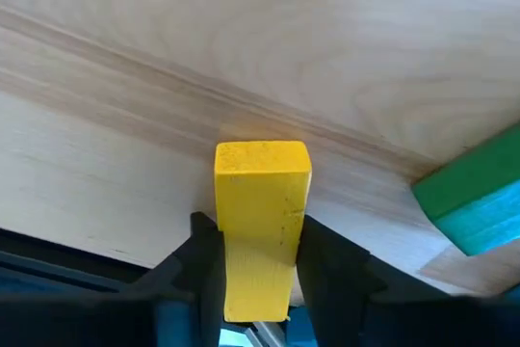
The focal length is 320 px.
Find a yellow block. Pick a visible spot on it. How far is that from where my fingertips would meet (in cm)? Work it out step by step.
Where the fingertips would meet: at (264, 228), depth ≈ 10.9 cm
Yellow block: at (264, 168), depth ≈ 7.8 cm
Ahead = object depth - fingertip depth = 7.8 - 10.9 = -3.1 cm
Right of the fingertips ≈ -0.3 cm
Down from the fingertips ≈ -2.0 cm
Straight-line distance = sqrt(ahead^2 + right^2 + down^2) = sqrt((-3.1)^2 + (-0.3)^2 + (-2.0)^2) = 3.7 cm
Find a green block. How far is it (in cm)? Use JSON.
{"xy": [480, 197], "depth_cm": 8.2}
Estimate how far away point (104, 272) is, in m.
0.137
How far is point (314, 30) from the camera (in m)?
0.073
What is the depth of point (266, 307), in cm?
10.9
